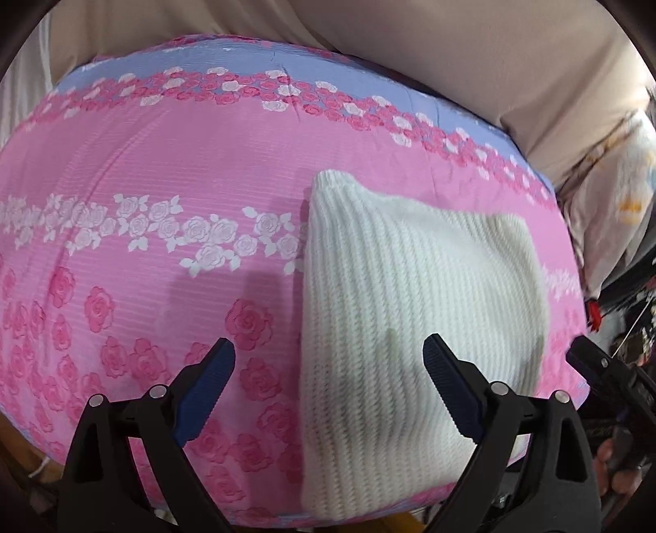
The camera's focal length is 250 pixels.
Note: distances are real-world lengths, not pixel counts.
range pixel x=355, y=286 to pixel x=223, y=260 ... 11 cm
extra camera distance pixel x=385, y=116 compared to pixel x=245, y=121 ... 9 cm
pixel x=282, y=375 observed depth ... 18 cm
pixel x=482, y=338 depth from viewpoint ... 16 cm
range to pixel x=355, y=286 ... 15 cm
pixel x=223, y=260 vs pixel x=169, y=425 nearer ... Pixel x=169, y=425
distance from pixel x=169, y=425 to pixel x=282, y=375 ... 13 cm
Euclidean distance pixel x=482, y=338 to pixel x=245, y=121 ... 34 cm
